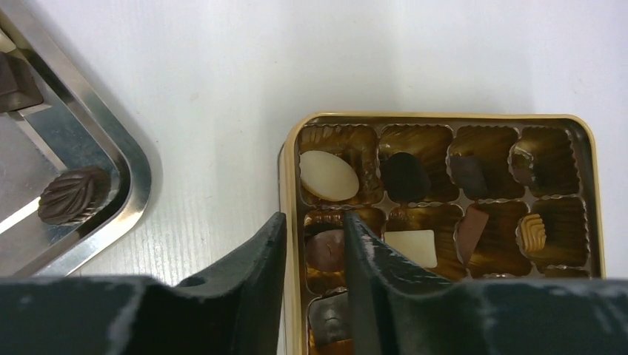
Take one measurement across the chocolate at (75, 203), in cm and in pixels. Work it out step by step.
Real size ≈ 2.8 cm
Opposite edges: (68, 171), (79, 221)
Size in pixels = √((79 − 68)² + (221 − 171)²) = 51 px
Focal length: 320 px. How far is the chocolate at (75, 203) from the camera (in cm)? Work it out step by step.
Distance from the camera = focal length × real size / size in pixels = 320 × 2.8 / 51 = 17.6 cm
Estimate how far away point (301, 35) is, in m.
0.21
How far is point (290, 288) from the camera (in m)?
0.15
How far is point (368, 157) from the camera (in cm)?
17.5
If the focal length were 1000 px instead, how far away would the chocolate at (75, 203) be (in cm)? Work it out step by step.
Distance from the camera = focal length × real size / size in pixels = 1000 × 2.8 / 51 = 54.9 cm
